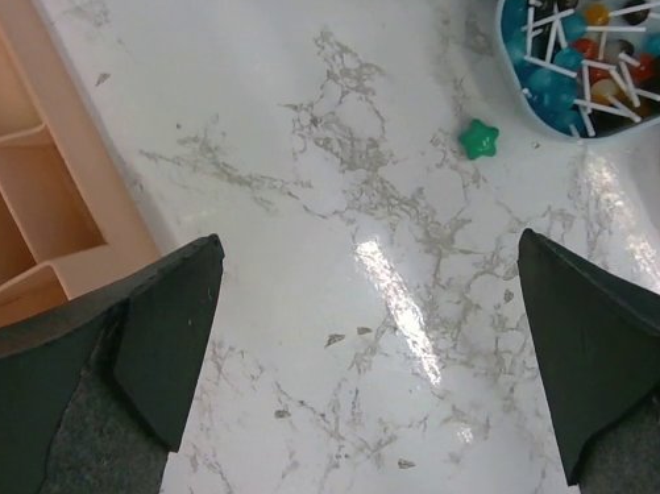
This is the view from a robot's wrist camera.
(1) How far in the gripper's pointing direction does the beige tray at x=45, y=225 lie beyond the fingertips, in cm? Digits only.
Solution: 8.8
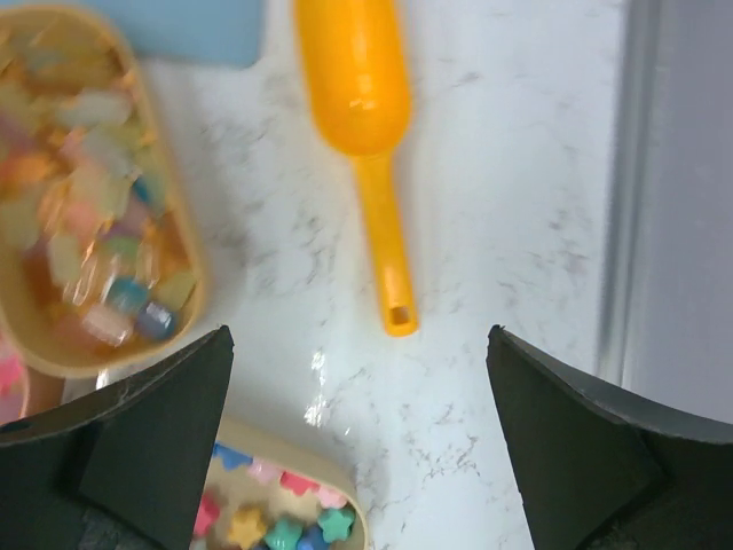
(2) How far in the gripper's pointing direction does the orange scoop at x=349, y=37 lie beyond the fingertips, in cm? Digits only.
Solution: 17.4
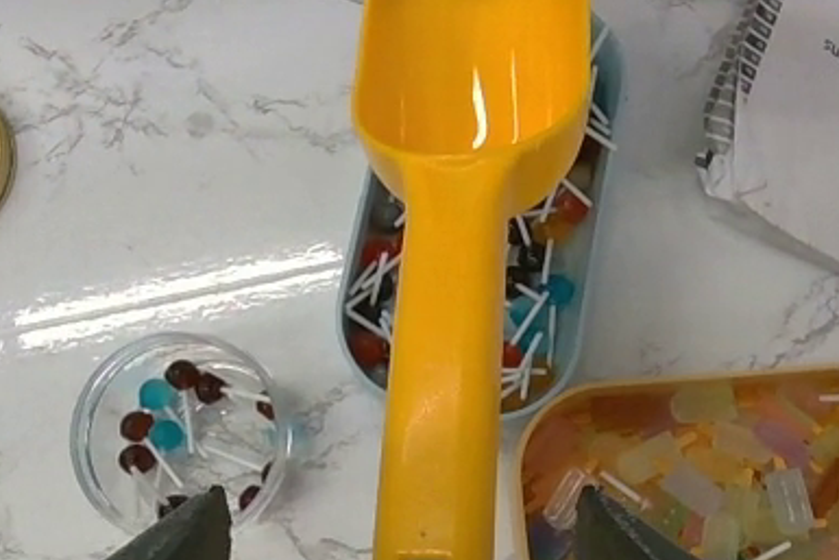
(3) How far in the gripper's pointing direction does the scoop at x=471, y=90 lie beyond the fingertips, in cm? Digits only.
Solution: 13.6
